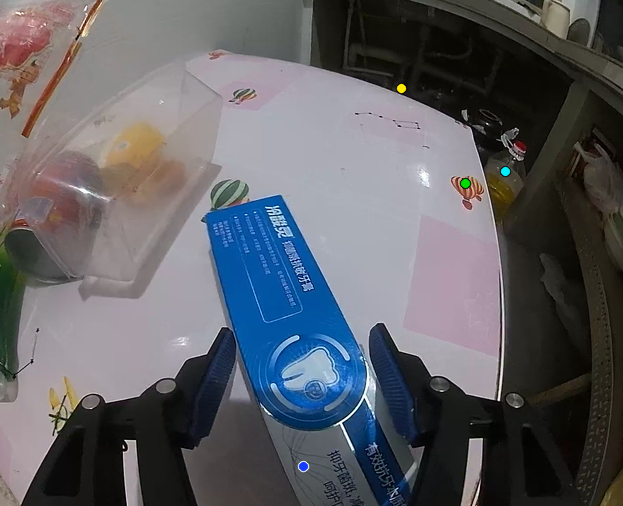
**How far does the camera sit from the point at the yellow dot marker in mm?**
~1168 mm.

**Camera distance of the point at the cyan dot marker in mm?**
~719 mm.

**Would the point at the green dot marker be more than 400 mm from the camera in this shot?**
No.

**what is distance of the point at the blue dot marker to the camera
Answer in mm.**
~80 mm.

